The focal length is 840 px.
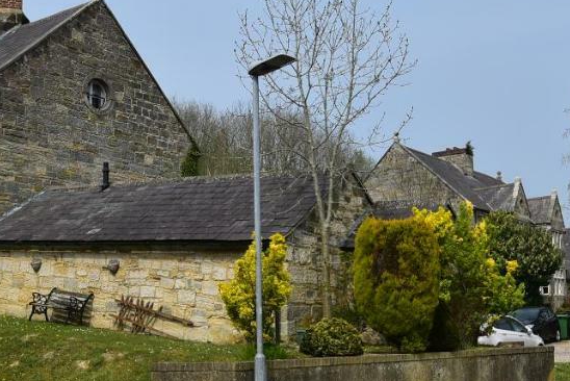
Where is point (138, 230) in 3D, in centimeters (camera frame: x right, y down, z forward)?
(-352, 98, 2051)

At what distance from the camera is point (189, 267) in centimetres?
1925

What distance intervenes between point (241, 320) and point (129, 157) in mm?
17387

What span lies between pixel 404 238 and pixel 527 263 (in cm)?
2480

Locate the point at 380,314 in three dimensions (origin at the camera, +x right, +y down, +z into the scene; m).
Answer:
(1.64, 2.14, 14.27)

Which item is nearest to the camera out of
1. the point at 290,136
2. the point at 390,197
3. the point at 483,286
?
the point at 483,286

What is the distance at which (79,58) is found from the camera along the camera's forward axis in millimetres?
28364

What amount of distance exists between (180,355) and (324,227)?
4.91 m

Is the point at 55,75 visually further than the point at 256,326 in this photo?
Yes

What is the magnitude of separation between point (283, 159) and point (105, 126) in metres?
13.3

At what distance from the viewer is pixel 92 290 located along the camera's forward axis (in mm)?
21189

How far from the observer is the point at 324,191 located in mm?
19667

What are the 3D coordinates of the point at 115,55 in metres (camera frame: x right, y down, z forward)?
(-5.90, -4.72, 29.80)

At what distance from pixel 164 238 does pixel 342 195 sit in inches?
168

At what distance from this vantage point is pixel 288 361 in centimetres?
1169

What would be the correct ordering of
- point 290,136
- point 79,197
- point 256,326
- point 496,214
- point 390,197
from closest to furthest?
point 256,326 < point 79,197 < point 290,136 < point 496,214 < point 390,197

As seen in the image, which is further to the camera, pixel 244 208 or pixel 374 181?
pixel 374 181

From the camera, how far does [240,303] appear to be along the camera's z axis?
43.9 ft

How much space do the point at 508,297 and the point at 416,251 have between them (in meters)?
2.51

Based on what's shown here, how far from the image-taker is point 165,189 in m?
22.7

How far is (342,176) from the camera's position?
19.9 metres

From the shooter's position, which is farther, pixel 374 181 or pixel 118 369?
pixel 374 181

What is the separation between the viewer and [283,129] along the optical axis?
90.3 ft
